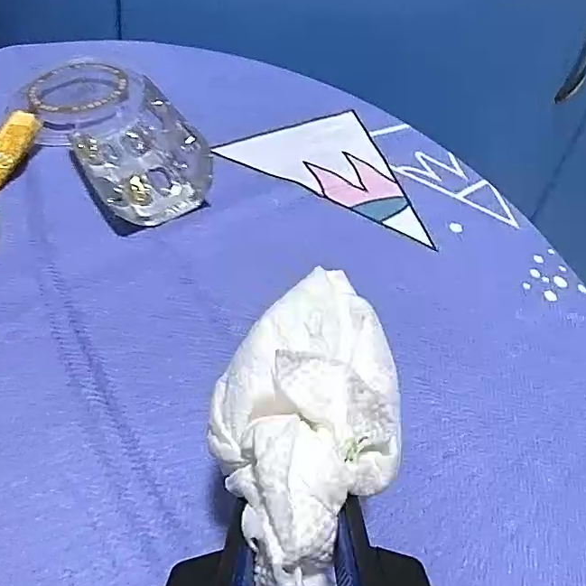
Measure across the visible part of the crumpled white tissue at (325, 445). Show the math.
Physical span ≈ 4.6 cm
Edges: (217, 383), (391, 483)
Span in the image = sqrt((391 - 217)^2 + (483 - 383)^2) = 201 px
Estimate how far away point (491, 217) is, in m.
0.257
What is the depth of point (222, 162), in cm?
24.8
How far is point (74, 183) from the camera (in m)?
0.228
